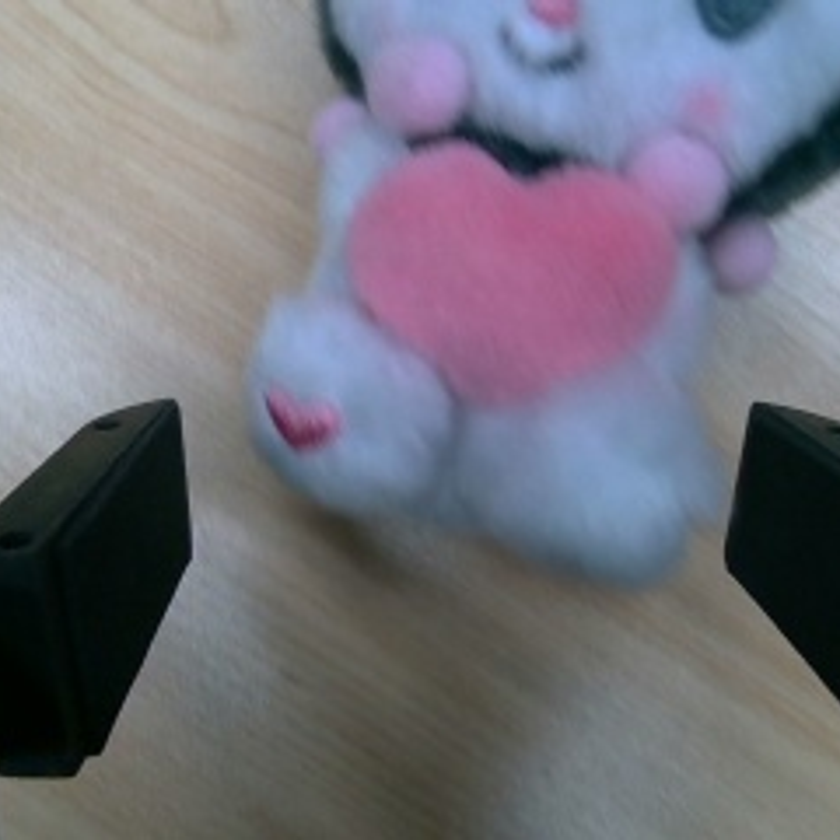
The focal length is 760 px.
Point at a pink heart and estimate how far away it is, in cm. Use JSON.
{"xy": [509, 278], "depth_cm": 6.9}
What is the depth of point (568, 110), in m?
0.075
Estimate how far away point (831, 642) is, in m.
0.077
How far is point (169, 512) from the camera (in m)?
0.090
